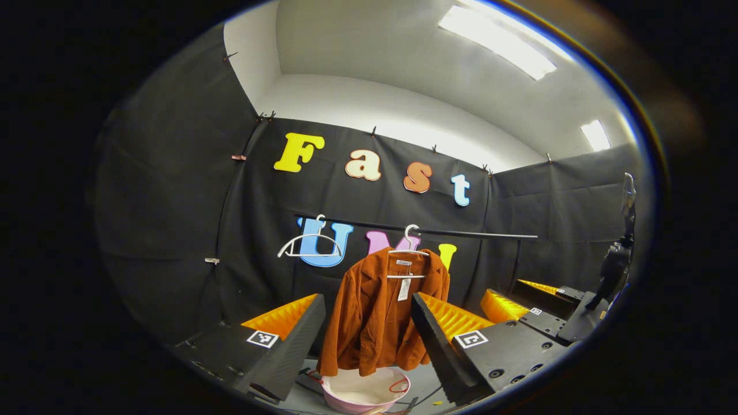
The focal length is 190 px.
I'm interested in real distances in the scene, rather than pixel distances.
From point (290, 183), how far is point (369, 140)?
0.643 m

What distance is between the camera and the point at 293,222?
101.7 centimetres

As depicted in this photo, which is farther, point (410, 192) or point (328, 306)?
point (410, 192)

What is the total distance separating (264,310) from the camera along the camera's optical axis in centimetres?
89.7

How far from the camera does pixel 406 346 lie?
51.7cm

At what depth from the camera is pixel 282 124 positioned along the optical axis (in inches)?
43.69

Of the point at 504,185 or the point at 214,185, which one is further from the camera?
the point at 504,185

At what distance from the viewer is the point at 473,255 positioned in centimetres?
116.6

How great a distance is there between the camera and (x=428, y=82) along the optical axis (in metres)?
1.655

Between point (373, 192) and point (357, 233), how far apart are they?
311 millimetres

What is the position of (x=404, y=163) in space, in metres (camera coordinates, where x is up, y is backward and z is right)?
(0.372, -1.232, 0.251)

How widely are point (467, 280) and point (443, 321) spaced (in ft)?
4.424

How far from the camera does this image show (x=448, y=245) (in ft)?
3.699

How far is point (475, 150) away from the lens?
1748mm

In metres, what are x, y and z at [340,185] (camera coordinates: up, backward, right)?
(0.169, -1.108, -0.172)

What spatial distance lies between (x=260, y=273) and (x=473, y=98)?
2962 mm

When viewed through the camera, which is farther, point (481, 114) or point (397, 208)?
point (481, 114)

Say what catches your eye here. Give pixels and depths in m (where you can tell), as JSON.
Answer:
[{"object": "pink-rimmed hamper", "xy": [364, 391]}, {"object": "black rail", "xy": [461, 234], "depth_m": 0.501}, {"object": "rust-orange corduroy jacket", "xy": [377, 314], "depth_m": 0.452}, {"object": "bare white hanger", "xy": [309, 246]}]
